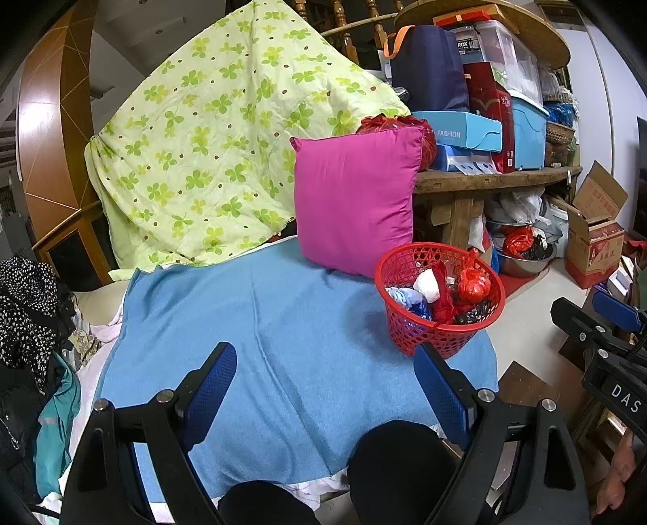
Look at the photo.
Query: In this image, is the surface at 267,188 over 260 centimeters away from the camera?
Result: no
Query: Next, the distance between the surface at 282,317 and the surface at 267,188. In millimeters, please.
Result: 720 millimeters
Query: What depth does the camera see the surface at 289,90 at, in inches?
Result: 27.9 inches
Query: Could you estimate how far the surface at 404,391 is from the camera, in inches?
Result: 14.7 inches
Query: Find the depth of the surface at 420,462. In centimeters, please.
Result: 25.1 centimeters
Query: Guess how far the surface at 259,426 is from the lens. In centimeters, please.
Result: 34.2 centimeters
